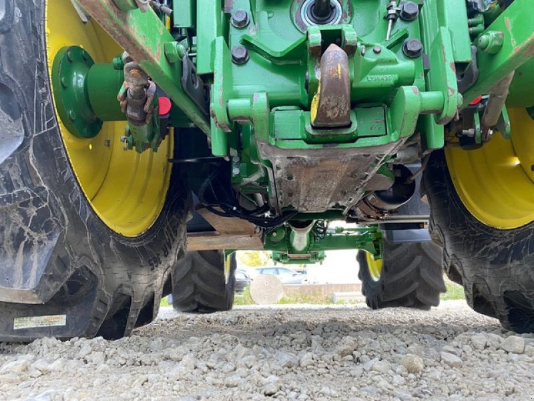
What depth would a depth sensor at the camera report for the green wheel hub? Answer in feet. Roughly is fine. Approximately 8 ft.
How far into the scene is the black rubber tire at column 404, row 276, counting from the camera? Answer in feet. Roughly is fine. Around 14 ft.
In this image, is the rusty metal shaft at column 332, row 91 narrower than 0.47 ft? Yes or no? Yes
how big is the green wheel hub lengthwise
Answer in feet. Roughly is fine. I'd guess 1 ft.
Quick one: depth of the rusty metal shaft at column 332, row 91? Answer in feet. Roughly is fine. Approximately 7 ft.
